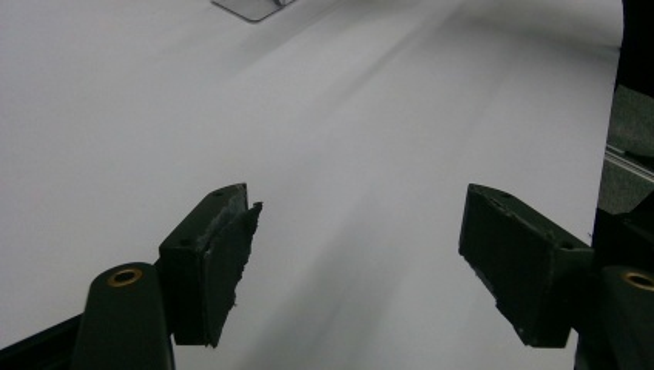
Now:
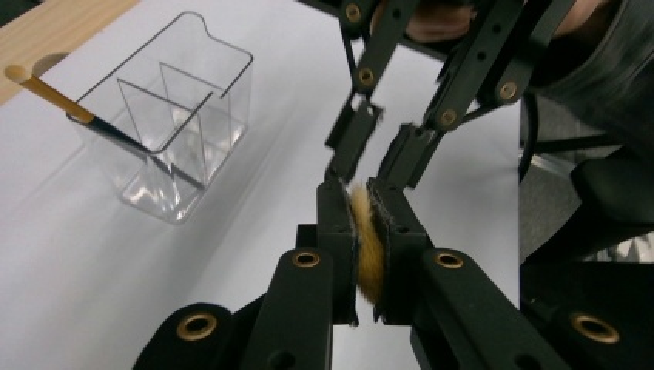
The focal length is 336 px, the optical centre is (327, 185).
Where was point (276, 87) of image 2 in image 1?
out of view
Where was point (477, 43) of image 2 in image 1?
moved
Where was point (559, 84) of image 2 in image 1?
moved
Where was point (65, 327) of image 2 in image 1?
[149, 61]
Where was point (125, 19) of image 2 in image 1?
out of view
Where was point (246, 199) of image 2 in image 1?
[316, 21]
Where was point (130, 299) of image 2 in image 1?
[202, 57]
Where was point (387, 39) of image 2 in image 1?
moved
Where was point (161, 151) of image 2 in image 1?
out of view
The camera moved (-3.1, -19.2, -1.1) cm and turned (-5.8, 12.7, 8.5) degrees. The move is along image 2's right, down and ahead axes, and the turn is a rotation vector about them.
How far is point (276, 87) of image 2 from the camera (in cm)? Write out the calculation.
Same point in image 1: out of view, so can't triangulate
Depth ≈ 37.8 cm
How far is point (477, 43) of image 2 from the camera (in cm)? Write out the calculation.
Same point in image 1: it moved, so can't triangulate
Depth ≈ 11.5 cm
